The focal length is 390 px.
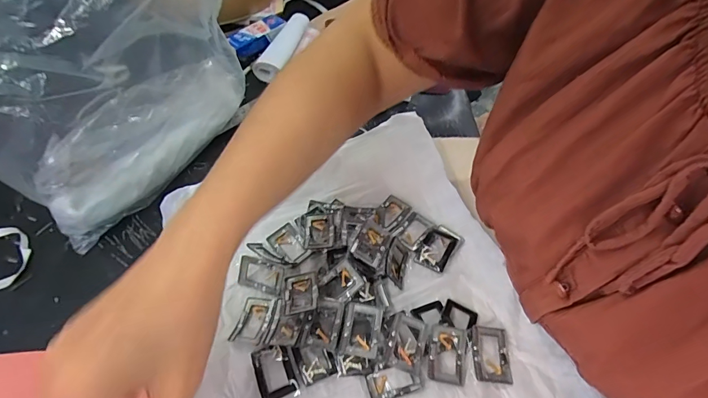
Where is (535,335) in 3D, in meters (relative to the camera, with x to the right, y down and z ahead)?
(0.148, 0.112, 0.314)

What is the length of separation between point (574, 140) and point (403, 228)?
18.9cm

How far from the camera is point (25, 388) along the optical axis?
0.955 ft

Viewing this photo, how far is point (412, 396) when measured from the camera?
28.1 cm

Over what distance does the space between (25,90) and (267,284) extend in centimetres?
24.0

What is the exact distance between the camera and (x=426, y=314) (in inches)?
12.82

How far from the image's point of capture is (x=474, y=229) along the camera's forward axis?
370mm

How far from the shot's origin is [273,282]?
1.104 feet

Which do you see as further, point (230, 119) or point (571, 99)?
point (230, 119)

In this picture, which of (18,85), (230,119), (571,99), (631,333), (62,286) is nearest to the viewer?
(631,333)

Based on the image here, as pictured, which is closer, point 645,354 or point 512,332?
point 645,354

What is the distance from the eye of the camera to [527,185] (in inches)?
10.28

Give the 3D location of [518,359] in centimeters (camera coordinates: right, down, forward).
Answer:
(13.1, 12.8, 30.5)

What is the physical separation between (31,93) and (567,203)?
0.390 meters

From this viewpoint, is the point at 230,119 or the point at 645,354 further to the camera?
the point at 230,119

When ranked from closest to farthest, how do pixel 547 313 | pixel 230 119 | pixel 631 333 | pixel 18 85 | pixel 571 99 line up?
pixel 631 333
pixel 571 99
pixel 547 313
pixel 18 85
pixel 230 119

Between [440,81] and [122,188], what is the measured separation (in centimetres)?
33.3

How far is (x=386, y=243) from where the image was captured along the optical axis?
347 mm

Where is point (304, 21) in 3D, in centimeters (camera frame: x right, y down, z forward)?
(-8.5, -29.8, 66.5)

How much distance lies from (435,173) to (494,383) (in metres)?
0.206

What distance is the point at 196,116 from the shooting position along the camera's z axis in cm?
45.6

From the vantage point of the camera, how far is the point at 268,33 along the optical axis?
63.6 cm

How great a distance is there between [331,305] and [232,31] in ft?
1.726
